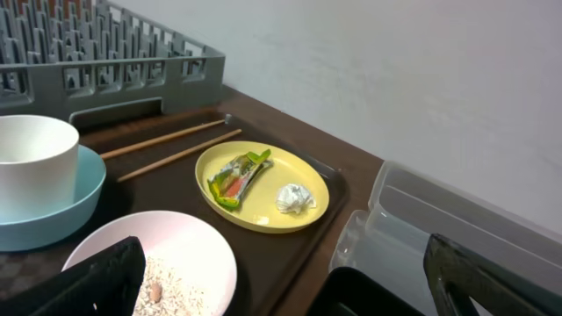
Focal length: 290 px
If the goal is to get the cup farther from the photo's vertical midline, should I tap its left or right side? right
Which direction in the picture, right or left, would the cup travel if it were pushed directly away from the gripper? left
